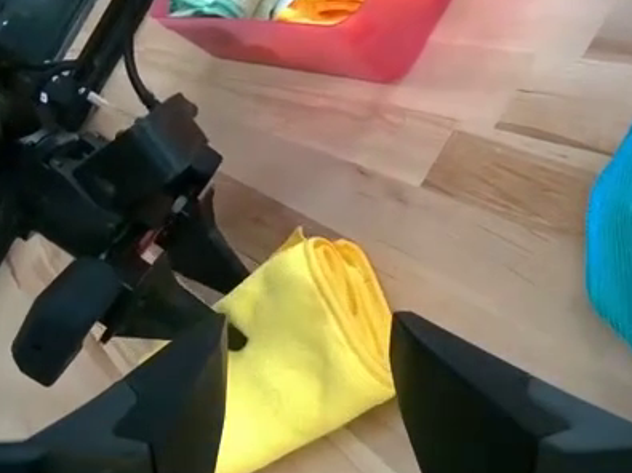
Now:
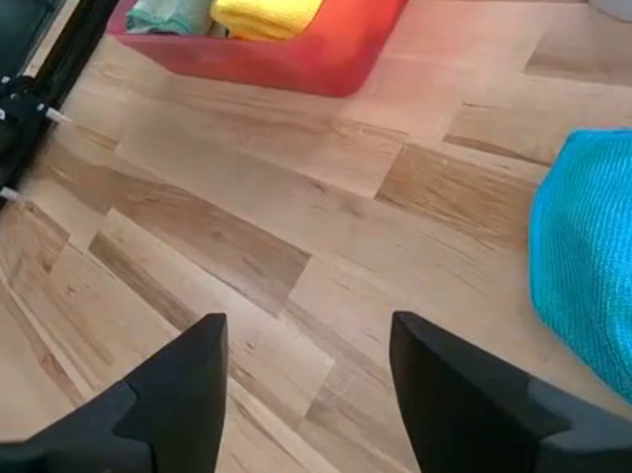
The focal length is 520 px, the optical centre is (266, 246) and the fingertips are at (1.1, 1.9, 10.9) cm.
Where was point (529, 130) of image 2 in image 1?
[589, 117]
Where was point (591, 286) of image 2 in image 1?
out of view
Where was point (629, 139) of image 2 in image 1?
out of view
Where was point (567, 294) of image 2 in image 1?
[627, 288]
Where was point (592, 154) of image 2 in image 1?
out of view
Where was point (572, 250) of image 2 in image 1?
out of view
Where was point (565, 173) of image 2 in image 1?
[628, 162]
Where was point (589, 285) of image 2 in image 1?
out of view
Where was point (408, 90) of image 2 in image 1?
[458, 75]
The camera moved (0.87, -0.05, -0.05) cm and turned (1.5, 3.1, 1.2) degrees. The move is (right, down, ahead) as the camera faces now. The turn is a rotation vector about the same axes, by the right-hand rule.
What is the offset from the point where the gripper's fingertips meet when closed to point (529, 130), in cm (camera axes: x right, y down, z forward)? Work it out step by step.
In image 1: (589, 117)
Lens distortion: small
Without the rotation = (589, 117) rotated by (-1.5, -3.1, -1.2) degrees = (547, 129)
Disparity in x = 547 - 529 = 18 px
Pixels from centre = 547 - 266 = 281 px
Depth = (focal length × move right - pixels from centre × move ahead) / disparity = (520 × 0.87 - 281 × (-0.05)) / 18 = (452.4 - (-14.05)) / 18 = 466.45 / 18 = 25.9 cm
Right of the camera ≈ 13.2 cm
Down from the camera ≈ -5.9 cm
From the fingertips = (right, down, depth) - fingertips = (13.2, -5.9, 25.9) - (1.1, 1.9, 10.9) = (12.1, -7.8, 15.0) cm
Between the fingers? no
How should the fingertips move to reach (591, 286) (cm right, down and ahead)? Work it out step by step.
In image 1: out of view, so can't triangulate
Estimated depth ≈ 19.6 cm
Right of the camera ≈ 12.4 cm
Down from the camera ≈ 1.5 cm
From the fingertips = (right, down, depth) - fingertips = (12.4, 1.5, 19.6) - (1.1, 1.9, 10.9) = (11.3, -0.4, 8.7) cm
Between the fingers? no
